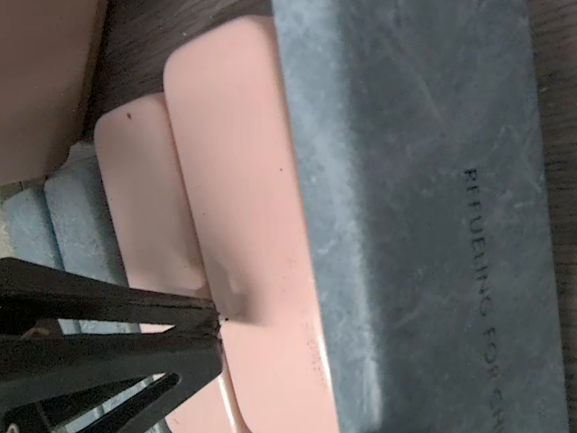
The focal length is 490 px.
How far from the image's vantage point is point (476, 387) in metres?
0.102

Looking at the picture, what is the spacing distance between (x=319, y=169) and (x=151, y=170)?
16.4cm

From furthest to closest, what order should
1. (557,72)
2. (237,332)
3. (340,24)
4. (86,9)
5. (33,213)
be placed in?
(33,213)
(86,9)
(237,332)
(557,72)
(340,24)

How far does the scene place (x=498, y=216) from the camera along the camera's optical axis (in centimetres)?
10.6

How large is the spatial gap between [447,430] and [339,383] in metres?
0.025

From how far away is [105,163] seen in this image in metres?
0.264

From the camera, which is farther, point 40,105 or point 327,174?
point 40,105

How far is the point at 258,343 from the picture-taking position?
215 millimetres

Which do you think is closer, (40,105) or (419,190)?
(419,190)

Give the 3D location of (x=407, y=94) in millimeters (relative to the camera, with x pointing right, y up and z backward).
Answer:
(23, 22, -90)

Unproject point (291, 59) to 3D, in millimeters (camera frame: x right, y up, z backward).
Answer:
(1, 27, -93)

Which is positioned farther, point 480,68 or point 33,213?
point 33,213

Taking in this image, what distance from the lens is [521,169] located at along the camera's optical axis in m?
0.110

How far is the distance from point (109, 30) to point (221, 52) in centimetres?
14.9

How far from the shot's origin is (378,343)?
0.088 meters

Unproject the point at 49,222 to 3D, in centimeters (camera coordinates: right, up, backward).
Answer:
(-13.3, -0.2, -33.2)

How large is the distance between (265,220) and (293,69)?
0.104 m

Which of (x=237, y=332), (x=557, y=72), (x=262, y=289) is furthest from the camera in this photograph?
(x=237, y=332)

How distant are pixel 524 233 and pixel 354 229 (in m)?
0.053

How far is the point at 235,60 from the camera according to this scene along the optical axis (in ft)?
0.602

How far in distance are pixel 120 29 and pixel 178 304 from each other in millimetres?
168

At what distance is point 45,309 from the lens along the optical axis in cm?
20.1

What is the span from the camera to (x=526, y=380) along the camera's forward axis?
0.112 metres
